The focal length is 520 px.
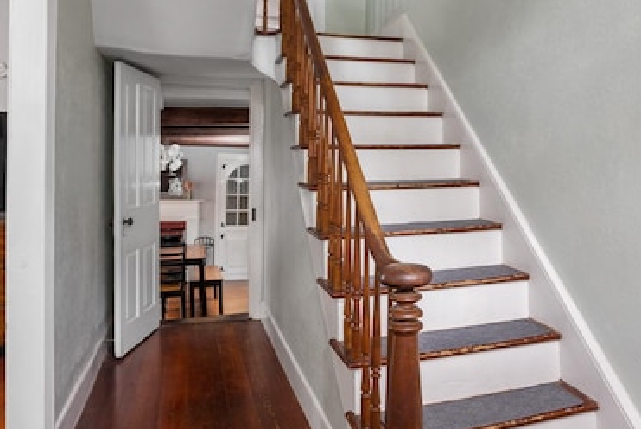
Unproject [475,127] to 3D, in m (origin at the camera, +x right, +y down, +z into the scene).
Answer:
(0.87, -0.48, 2.82)

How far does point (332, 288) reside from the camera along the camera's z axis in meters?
2.12

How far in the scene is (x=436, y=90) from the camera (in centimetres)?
325

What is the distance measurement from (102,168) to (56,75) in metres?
1.57

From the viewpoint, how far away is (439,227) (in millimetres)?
2489

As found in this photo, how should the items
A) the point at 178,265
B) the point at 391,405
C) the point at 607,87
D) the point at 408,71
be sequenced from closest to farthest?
the point at 391,405, the point at 607,87, the point at 408,71, the point at 178,265

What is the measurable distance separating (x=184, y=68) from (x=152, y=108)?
446mm

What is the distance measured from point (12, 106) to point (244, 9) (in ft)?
5.65

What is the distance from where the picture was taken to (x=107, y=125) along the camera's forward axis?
412cm

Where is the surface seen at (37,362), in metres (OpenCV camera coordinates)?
(-1.10, 0.59, 2.25)

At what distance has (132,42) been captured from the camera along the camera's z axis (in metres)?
3.65

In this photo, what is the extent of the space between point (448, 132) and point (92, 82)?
2217 mm

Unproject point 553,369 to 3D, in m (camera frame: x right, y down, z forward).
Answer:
(0.97, 0.64, 2.04)

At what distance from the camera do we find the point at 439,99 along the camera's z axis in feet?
10.5

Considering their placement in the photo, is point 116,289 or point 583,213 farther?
point 116,289

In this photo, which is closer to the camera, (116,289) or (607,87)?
(607,87)

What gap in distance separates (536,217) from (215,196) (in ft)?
28.2

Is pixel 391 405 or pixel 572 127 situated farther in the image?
pixel 572 127

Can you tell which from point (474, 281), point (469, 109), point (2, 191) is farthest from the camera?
point (2, 191)

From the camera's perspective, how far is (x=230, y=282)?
9.42m

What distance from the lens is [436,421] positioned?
1.82 m

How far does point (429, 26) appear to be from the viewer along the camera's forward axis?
3447 mm

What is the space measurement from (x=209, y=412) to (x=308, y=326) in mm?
714
